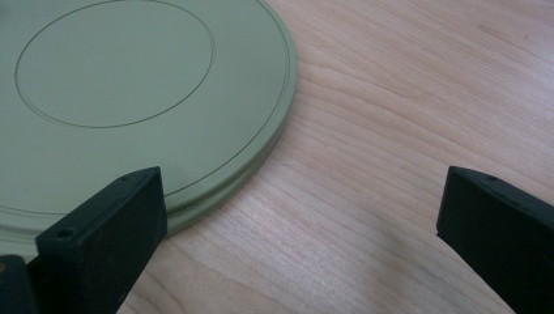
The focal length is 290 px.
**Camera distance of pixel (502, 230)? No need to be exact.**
I'd say 3 inches.

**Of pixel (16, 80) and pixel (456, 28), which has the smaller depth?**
Pixel (16, 80).

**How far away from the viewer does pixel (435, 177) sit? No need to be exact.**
It's 5 inches away.

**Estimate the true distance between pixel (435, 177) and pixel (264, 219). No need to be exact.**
Around 3 inches.

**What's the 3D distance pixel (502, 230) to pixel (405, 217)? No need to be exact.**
Around 2 inches, point to point.

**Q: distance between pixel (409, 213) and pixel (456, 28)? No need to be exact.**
Roughly 5 inches in a straight line.

